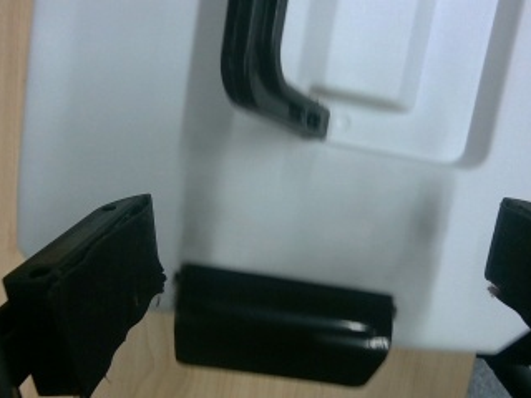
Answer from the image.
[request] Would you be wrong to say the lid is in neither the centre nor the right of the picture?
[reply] No
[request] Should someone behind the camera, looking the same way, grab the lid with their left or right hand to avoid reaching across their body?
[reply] Left
